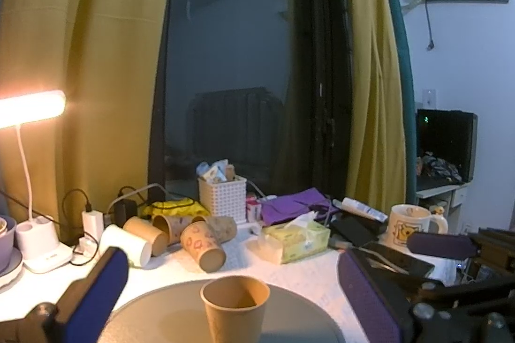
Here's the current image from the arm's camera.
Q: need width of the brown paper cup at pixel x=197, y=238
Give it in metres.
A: The estimated width of the brown paper cup at pixel x=197, y=238 is 0.054 m.
